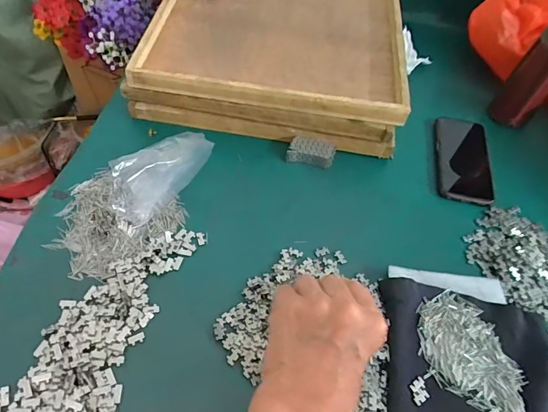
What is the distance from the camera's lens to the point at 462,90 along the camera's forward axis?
741 millimetres

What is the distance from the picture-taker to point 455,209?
1.849ft

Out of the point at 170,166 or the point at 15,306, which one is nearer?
the point at 15,306

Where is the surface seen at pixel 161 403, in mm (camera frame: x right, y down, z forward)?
(-112, 196, 377)

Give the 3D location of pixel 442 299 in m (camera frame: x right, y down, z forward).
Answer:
(0.191, 0.107, 0.470)

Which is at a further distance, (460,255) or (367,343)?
(460,255)

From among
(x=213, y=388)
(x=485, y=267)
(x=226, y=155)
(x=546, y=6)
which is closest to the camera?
(x=213, y=388)

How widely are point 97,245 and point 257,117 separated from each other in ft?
0.938

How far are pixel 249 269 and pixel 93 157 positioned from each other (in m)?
0.288

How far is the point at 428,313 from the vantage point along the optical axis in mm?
454

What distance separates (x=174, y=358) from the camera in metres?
0.404

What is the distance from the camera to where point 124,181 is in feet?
1.556

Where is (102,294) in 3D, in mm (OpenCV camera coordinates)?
(-190, 98, 422)

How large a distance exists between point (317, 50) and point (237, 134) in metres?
0.190

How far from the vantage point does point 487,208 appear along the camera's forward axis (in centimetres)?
56.6

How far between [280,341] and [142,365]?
19.6 cm

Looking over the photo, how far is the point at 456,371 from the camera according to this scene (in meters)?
0.422

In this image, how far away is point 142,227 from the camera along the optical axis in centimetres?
48.3

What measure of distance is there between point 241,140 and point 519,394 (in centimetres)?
45.2

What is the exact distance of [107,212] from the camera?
481 mm

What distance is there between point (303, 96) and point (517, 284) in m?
0.355

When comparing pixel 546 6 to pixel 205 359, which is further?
pixel 546 6

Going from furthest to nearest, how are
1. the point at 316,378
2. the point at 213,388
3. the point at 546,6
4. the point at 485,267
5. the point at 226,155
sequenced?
1. the point at 546,6
2. the point at 226,155
3. the point at 485,267
4. the point at 213,388
5. the point at 316,378
